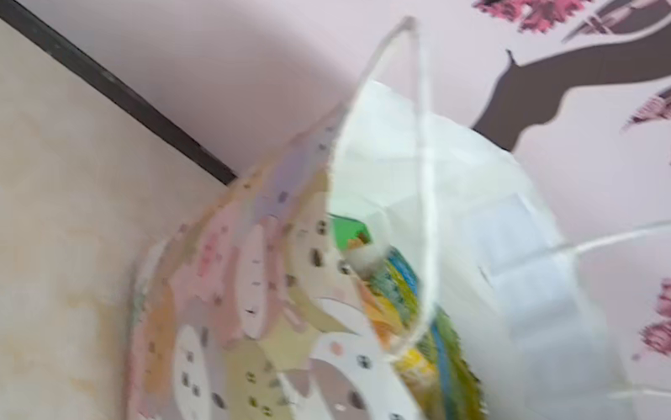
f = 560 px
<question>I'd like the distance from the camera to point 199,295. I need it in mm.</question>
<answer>Around 308 millimeters</answer>
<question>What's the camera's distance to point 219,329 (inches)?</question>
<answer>Around 11.1 inches</answer>
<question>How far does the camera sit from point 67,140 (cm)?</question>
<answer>Around 45.2 centimeters</answer>
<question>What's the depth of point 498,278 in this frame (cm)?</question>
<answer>Around 38.4 centimeters</answer>
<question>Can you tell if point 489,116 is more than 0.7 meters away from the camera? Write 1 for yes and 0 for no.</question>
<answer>0</answer>
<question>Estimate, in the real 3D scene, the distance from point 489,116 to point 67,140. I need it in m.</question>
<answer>Around 0.381 meters</answer>
